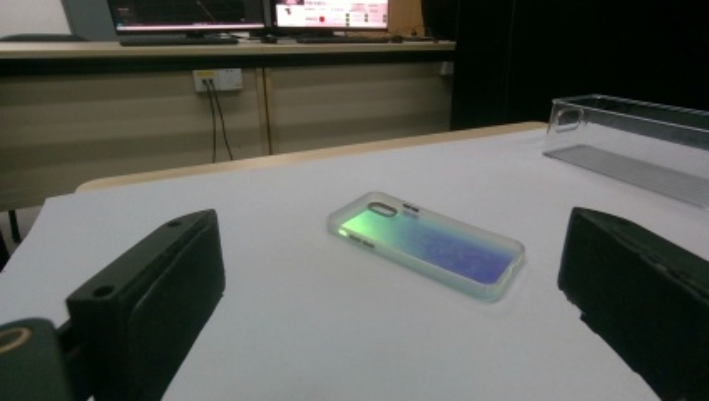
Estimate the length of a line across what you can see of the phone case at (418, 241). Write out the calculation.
Real size ≈ 15.6 cm
Edge pixels: (335, 212), (513, 275)
Size in the image = √((513 − 335)² + (275 − 212)²) = 189 px
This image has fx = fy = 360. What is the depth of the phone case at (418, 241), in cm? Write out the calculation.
Distance from the camera = focal length × real size / size in the image = 360 × 15.6 / 189 = 29.7 cm
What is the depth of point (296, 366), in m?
0.188
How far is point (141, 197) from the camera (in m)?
0.354
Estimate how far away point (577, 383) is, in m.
0.181
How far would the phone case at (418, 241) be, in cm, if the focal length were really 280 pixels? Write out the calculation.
Distance from the camera = focal length × real size / size in the image = 280 × 15.6 / 189 = 23.1 cm
